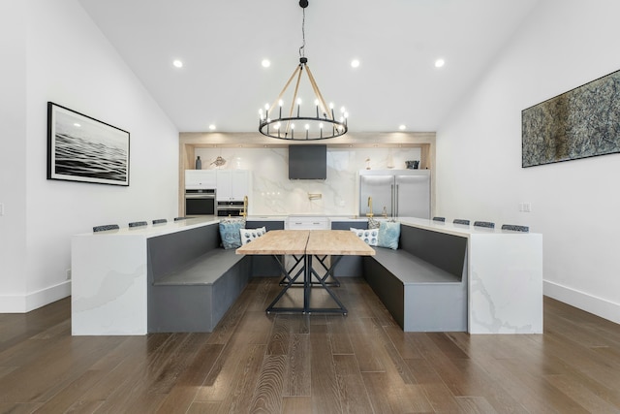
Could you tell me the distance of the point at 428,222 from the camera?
3734mm

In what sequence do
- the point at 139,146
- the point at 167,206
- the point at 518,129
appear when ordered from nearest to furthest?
the point at 518,129, the point at 139,146, the point at 167,206

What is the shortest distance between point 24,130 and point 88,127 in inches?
31.7

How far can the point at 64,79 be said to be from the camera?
3377 mm

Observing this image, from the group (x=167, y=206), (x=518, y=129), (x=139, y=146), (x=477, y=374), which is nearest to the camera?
(x=477, y=374)

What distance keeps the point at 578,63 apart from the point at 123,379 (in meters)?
5.02

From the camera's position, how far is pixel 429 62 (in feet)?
15.0

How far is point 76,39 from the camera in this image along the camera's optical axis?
3.56 meters

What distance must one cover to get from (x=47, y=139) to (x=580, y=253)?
6.01 metres

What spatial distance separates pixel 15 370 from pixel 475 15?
590 centimetres

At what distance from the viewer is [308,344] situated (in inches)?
87.3

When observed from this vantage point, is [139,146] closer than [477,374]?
No

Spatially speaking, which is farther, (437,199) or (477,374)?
(437,199)

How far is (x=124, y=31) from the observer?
4.03m

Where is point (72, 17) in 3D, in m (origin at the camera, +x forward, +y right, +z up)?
(3.51, -2.95, 2.34)

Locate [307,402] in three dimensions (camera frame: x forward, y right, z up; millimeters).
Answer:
(1553, -13, -1072)

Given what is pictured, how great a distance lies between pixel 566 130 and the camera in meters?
3.20

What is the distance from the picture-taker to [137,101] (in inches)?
187

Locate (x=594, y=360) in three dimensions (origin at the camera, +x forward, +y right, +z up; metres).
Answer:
(2.00, 2.01, -1.08)

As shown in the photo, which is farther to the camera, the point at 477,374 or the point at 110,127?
the point at 110,127

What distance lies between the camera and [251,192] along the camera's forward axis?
664 centimetres

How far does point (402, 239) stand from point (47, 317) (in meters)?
4.10

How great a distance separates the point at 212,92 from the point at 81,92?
2008 millimetres
